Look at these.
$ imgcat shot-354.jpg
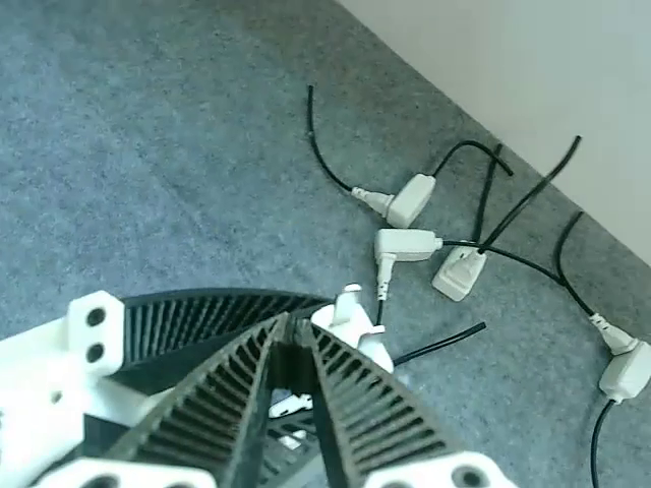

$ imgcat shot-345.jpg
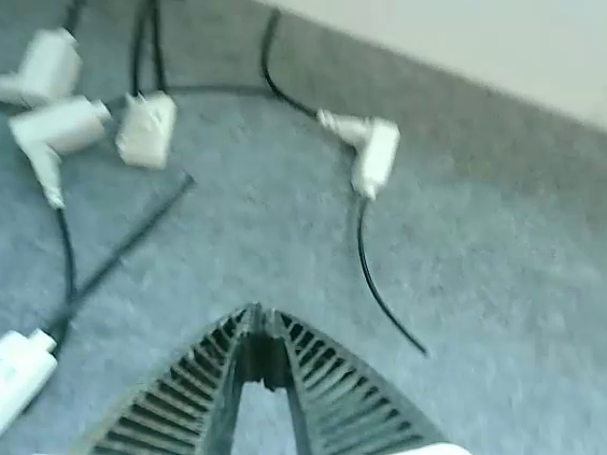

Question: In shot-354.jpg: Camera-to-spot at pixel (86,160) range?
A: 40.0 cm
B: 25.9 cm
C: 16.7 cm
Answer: A

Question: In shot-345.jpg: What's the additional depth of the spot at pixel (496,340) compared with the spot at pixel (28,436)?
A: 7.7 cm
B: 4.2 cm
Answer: A

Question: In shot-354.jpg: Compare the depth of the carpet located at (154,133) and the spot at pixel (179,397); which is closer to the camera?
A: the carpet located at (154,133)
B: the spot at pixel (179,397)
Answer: B

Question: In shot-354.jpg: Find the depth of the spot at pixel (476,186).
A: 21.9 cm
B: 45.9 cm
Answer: B

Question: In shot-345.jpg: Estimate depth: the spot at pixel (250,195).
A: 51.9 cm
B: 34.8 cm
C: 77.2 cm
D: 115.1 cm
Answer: B

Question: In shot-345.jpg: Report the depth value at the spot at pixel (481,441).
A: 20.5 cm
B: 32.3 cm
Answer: B

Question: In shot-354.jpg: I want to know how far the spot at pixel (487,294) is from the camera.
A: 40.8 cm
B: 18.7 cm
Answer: A

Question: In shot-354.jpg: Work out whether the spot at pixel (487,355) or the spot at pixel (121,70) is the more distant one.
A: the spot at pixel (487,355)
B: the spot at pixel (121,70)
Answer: B

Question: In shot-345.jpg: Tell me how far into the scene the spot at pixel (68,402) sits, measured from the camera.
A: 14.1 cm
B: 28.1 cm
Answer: B

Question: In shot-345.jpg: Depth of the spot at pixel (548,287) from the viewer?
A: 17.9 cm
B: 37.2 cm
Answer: B

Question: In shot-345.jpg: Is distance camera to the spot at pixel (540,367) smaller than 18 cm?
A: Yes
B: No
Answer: B

